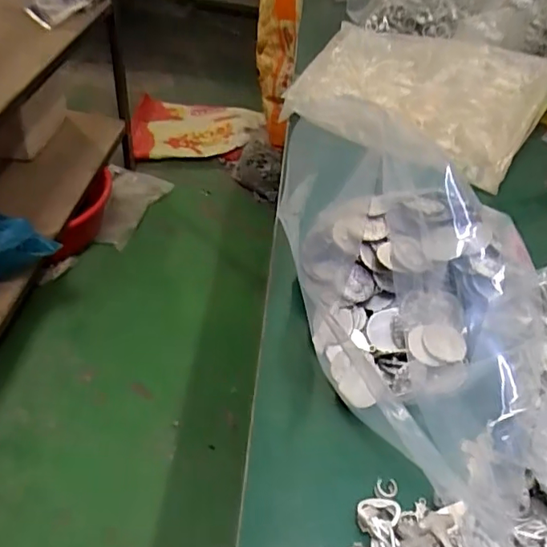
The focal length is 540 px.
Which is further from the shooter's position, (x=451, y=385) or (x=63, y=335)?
(x=63, y=335)

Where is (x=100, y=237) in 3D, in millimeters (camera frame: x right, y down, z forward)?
(-517, -109, 1593)

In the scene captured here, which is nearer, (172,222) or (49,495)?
(49,495)

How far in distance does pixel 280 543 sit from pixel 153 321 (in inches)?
42.62

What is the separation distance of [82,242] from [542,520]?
4.645ft

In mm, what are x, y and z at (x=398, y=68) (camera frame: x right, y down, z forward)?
(184, -303, 805)

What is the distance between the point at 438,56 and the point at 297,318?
0.506 meters

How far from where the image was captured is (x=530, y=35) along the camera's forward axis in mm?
937

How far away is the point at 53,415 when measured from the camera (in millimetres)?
1212

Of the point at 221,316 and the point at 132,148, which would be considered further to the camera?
the point at 132,148

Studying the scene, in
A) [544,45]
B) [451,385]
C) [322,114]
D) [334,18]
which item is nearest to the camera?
[451,385]

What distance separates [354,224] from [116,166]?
4.571ft

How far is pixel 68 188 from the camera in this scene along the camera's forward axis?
4.749ft

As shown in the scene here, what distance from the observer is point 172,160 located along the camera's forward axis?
1.823 meters

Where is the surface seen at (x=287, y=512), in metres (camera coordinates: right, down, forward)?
(0.010, 0.176, 0.404)

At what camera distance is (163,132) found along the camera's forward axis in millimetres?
1923

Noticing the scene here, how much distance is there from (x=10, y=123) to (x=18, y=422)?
713mm

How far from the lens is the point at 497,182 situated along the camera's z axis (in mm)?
711

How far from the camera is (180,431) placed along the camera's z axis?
119.4 centimetres

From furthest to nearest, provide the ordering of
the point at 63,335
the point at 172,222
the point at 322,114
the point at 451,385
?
the point at 172,222, the point at 63,335, the point at 322,114, the point at 451,385

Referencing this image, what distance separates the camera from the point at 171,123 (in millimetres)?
1978

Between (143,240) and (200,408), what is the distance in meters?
0.600

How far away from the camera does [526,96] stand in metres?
0.743
